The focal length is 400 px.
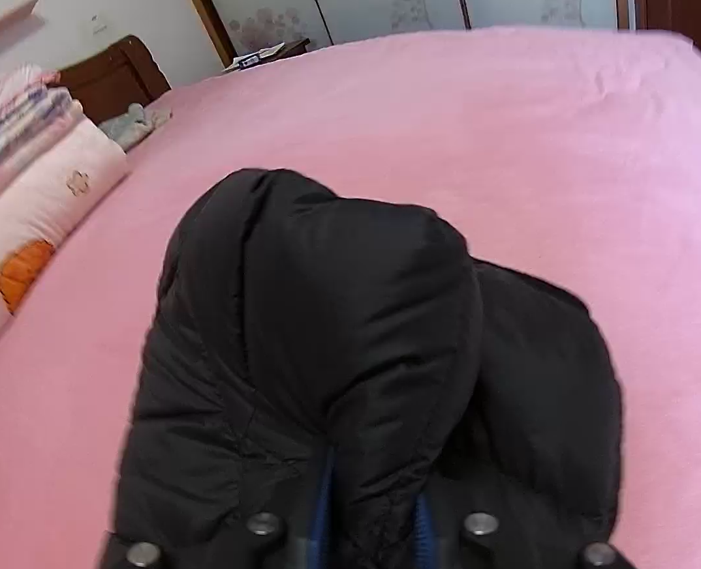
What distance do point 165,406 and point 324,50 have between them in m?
1.359

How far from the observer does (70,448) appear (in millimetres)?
363

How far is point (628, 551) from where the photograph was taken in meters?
0.156

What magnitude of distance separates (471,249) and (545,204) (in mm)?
102

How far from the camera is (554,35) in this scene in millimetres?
808

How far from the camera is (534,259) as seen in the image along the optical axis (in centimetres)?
33.4

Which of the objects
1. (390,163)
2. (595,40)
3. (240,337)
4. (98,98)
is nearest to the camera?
(240,337)

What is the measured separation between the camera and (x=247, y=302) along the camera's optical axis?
0.121 meters

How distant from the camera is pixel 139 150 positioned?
3.619ft

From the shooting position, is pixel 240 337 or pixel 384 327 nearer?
pixel 384 327

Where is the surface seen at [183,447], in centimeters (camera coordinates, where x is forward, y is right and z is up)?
(12.6, -6.1, -5.6)

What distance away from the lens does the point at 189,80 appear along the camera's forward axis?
1.803 metres

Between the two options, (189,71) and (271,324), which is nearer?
(271,324)

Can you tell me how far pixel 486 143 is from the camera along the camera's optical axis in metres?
0.493

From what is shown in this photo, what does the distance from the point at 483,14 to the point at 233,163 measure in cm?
141.8

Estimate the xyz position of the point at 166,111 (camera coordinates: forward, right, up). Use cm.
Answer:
(129.6, -68.7, 67.3)

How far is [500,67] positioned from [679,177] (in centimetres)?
47.4

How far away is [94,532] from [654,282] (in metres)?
0.574

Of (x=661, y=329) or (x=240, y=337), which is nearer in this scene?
(x=240, y=337)

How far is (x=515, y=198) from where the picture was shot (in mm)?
400

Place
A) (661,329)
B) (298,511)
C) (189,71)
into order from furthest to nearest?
(189,71), (661,329), (298,511)

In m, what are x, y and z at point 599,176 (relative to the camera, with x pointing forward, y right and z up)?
(0.386, 0.281, 0.135)

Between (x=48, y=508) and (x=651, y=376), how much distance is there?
615mm
